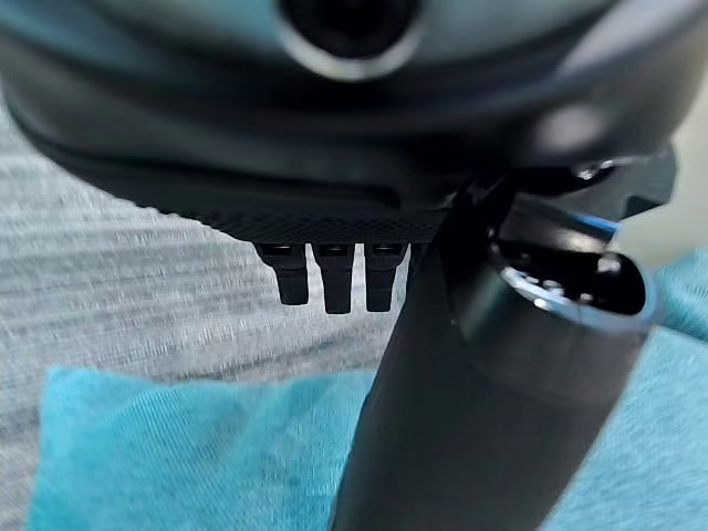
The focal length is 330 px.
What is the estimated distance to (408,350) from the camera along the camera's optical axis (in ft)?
0.292

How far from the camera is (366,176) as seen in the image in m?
0.063

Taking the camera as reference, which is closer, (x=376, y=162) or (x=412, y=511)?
(x=376, y=162)

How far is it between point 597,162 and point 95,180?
96 millimetres

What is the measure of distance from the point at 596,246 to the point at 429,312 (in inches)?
1.50

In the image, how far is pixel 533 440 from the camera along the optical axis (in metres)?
0.077

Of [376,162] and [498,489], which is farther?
[498,489]

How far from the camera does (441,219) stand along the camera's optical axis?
79 millimetres

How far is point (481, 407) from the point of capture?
7.8 centimetres

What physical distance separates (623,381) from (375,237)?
0.065 m

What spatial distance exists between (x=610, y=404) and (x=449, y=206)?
0.056 m

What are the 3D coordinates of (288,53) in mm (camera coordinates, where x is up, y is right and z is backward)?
(31, -11, -47)

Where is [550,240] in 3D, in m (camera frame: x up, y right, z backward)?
(0.008, 0.039, -0.072)

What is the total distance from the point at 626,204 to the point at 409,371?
61 millimetres

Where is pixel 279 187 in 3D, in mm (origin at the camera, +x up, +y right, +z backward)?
(17, -17, -64)

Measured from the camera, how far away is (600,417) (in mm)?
75

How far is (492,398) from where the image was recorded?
0.249ft

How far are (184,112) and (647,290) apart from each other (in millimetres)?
93

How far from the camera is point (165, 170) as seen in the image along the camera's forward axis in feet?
0.201

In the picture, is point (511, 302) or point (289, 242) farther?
point (289, 242)

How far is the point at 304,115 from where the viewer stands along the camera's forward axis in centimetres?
5.3
